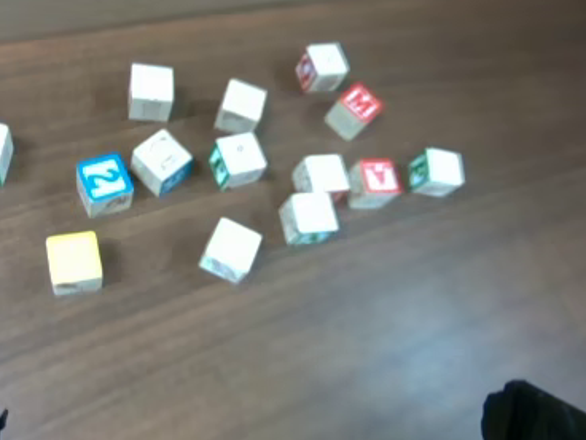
> To centre the green-faced bird cube at (x=437, y=166) in the frame, would a right or left pan of the camera help?
right
> Moving your eyes upward from the bottom of the picture, which do you hit first: the yellow end cube at (x=74, y=249) or the green-faced bird cube at (x=437, y=166)?
the yellow end cube
> To set a cup at the far left of the pair in the image, next to which object should it go, the green-faced bird cube at (x=437, y=166) or the yellow end cube at (x=74, y=249)?
the yellow end cube
> If someone viewed this photo upside down, would the yellow end cube at (x=74, y=249) look higher than the green-faced bird cube at (x=437, y=166) to them?
yes
